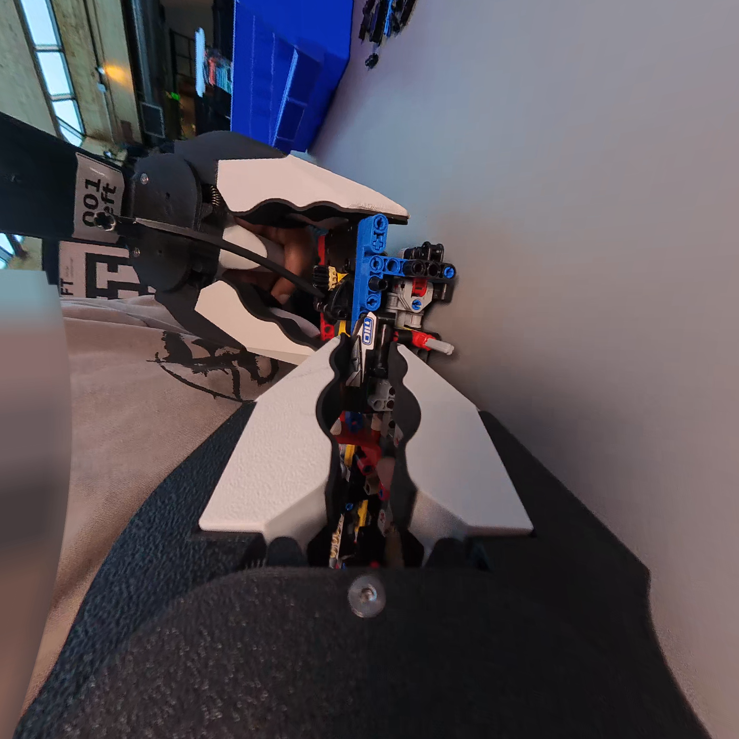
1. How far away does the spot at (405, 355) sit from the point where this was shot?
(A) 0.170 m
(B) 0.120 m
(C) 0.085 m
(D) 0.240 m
(B) 0.120 m
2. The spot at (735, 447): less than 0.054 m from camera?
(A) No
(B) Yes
(A) No
